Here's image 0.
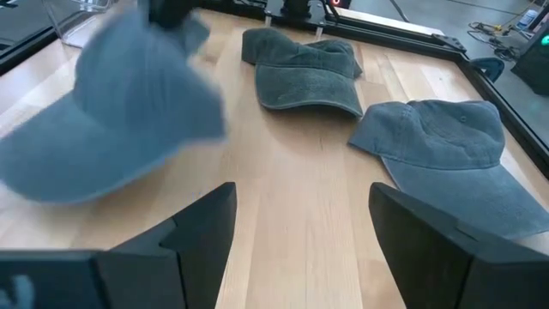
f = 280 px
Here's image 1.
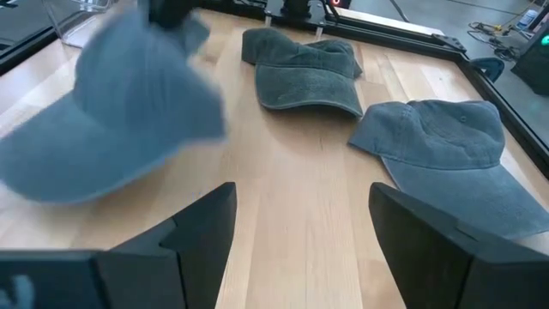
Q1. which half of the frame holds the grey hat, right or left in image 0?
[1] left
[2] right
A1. [1]

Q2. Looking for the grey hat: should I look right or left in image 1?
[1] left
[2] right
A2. [1]

